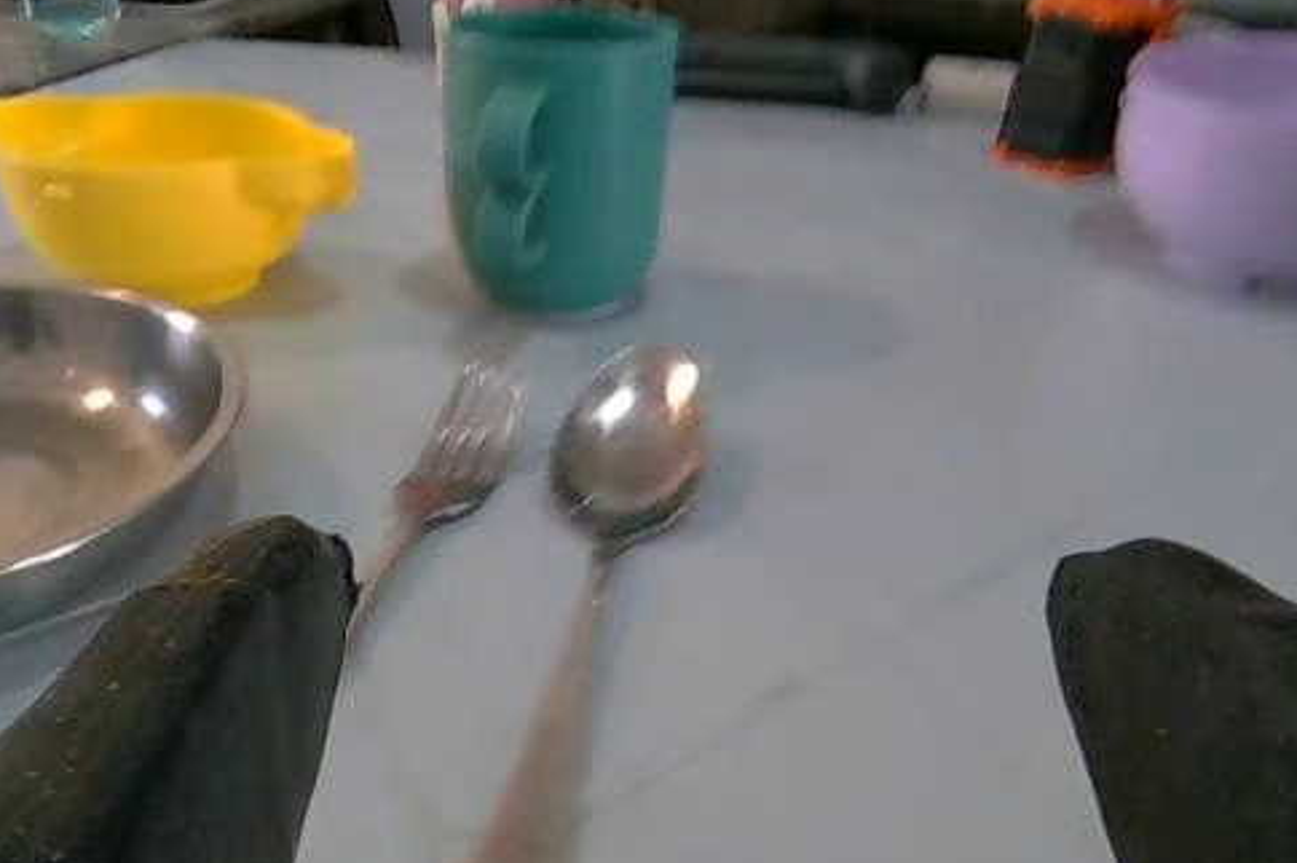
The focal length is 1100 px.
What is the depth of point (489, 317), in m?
0.39
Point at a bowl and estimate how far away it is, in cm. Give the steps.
Pixel: (100, 180)
Endpoints: (4, 201), (352, 201)
Size in the image = 352 - 4 = 348 px
True size: about 10.8 cm
Distance = focal length * true size / size in the image = 1100 * 10.8 / 348 = 34.1 cm
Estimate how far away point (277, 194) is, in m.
0.35
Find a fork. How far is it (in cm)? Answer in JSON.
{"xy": [464, 459], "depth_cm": 29.4}
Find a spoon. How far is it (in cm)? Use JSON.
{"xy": [631, 440], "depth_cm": 26.8}
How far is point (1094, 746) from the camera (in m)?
0.09
